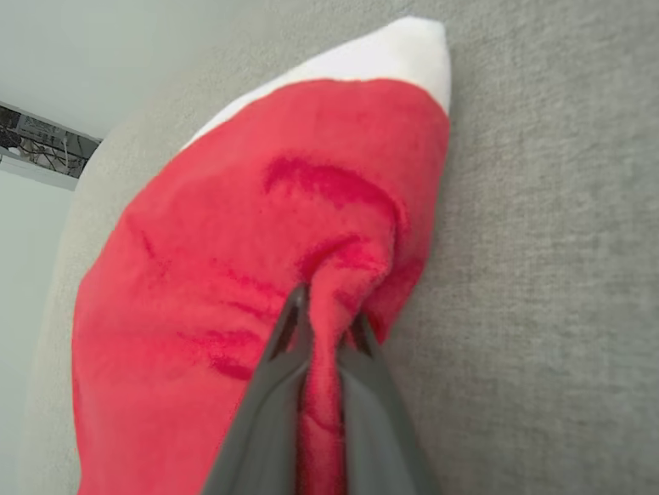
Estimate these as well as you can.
The point at (613, 41) — depth in inches?
Answer: 4.4
The point at (207, 17) — depth in inches?
Answer: 26.3
The point at (610, 431) — depth in inches?
Answer: 3.3
The point at (505, 164) — depth in inches?
Answer: 4.7
The point at (205, 247) — depth in inches?
Answer: 4.9
The point at (567, 133) — depth in inches?
Answer: 4.3
Where along the depth axis is the point at (513, 213), counting from the camera in inches?
Answer: 4.4
